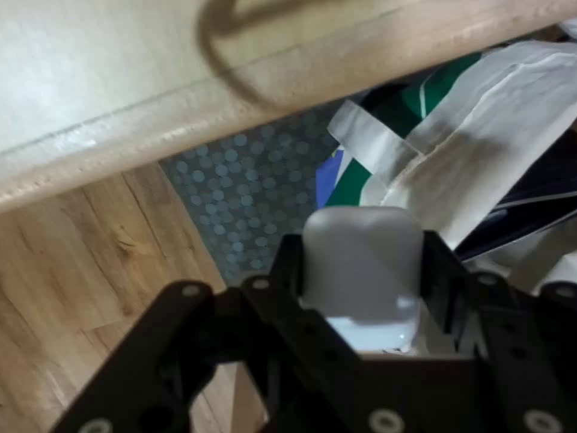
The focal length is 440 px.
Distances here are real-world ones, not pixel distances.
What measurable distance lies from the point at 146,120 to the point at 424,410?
0.15 meters

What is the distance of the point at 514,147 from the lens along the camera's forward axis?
231mm

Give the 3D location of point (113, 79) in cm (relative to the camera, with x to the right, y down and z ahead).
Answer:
(-6.8, -5.4, 17.1)

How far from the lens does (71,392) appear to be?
1.27 metres

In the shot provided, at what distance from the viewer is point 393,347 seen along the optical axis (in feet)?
0.51

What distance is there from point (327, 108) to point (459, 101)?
0.673 feet

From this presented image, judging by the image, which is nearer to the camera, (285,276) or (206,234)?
(285,276)

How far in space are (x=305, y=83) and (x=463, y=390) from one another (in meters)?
0.12

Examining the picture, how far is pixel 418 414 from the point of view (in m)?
0.08

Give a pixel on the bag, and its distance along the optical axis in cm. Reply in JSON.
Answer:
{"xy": [485, 147], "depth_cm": 24.4}

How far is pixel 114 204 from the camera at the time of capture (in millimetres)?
1036

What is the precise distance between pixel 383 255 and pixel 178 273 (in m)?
1.02

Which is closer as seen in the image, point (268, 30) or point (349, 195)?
point (268, 30)

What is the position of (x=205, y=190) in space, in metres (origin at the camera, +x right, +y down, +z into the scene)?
(-0.096, -0.030, 0.506)

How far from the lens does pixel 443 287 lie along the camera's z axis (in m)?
0.14

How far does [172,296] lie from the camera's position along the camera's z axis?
115mm

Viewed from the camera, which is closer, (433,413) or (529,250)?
(433,413)

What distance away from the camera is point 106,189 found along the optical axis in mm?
1023
